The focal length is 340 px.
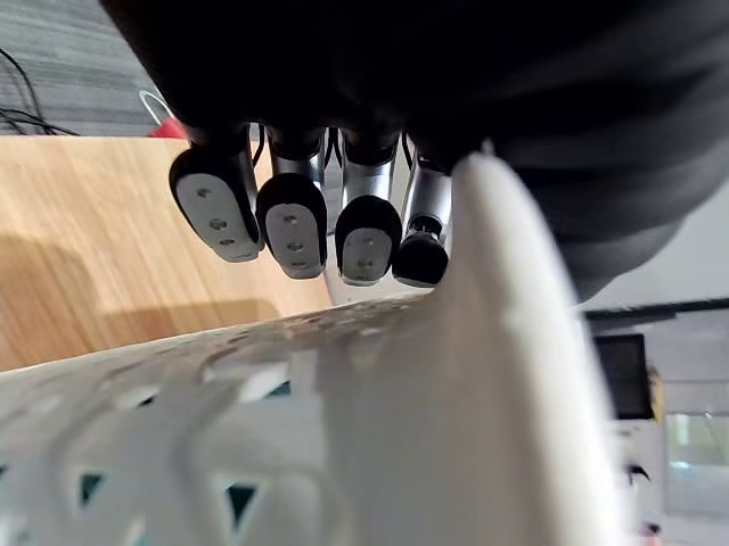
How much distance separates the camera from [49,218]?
20.9 centimetres

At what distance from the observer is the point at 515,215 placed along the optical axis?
0.200 feet

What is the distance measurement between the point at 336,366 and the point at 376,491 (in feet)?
0.081

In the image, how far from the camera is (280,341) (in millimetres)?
84

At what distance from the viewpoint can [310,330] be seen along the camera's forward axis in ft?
0.281

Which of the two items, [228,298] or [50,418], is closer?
[50,418]

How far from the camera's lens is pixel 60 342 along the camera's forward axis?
197 mm

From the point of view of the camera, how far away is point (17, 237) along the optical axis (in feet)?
0.638

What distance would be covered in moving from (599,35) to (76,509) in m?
0.101

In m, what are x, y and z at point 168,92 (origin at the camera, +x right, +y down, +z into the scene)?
(-0.039, -0.037, 0.066)

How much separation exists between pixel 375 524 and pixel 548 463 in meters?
0.024

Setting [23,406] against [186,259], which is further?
[186,259]

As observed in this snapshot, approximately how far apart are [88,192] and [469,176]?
0.270m

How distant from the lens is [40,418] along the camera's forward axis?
0.084 m

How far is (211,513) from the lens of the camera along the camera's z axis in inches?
1.91

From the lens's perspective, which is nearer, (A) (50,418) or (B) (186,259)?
(A) (50,418)

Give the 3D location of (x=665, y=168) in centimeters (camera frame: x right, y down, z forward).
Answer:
(4.4, -1.7, 5.2)
